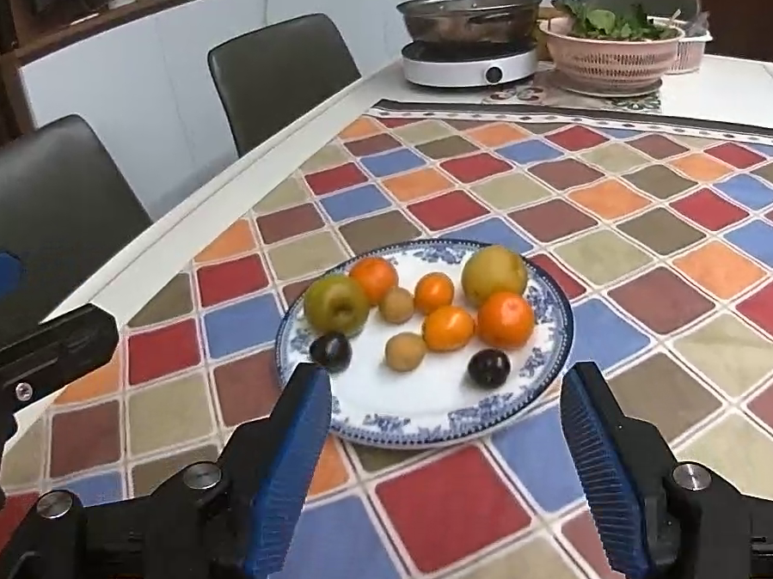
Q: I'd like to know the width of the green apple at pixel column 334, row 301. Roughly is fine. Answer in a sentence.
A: The span of the green apple at pixel column 334, row 301 from edge to edge is 5 cm.
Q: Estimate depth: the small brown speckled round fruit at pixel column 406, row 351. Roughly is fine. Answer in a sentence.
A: Looking through the camera, the small brown speckled round fruit at pixel column 406, row 351 is about 35 cm away.
